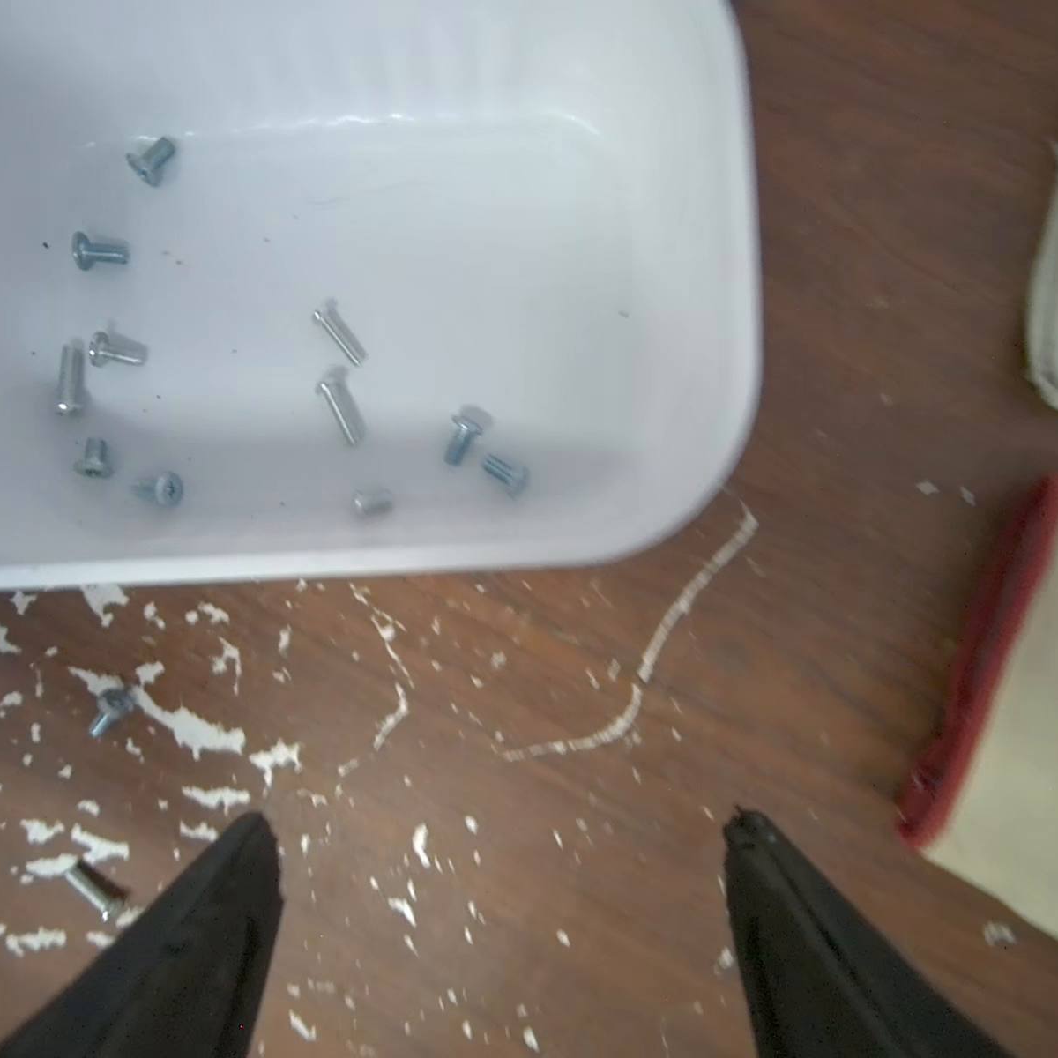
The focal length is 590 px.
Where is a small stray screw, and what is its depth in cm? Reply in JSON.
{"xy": [500, 468], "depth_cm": 20.9}
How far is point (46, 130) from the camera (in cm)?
19.0
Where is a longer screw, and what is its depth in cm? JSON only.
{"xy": [335, 391], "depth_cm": 21.2}
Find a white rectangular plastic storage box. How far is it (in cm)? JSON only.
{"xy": [476, 167], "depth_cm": 21.0}
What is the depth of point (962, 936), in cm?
20.5
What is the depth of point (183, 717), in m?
0.213
